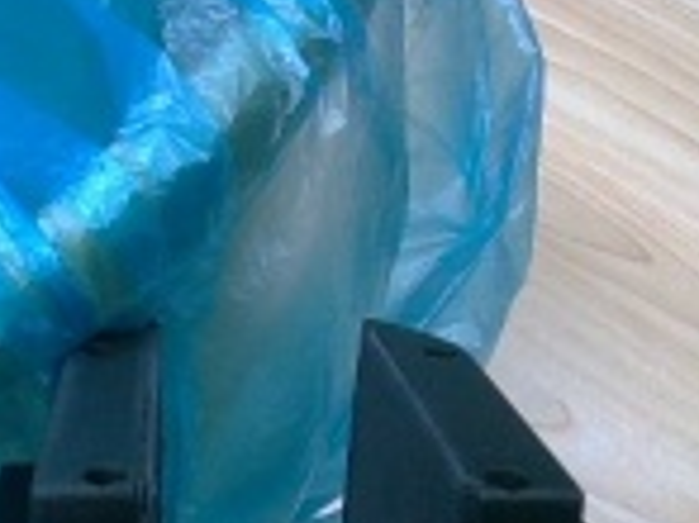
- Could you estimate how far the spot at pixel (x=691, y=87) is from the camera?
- 0.388 m
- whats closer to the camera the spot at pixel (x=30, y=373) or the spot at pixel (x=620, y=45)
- The spot at pixel (x=30, y=373)
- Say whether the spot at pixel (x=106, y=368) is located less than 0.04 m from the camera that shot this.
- No
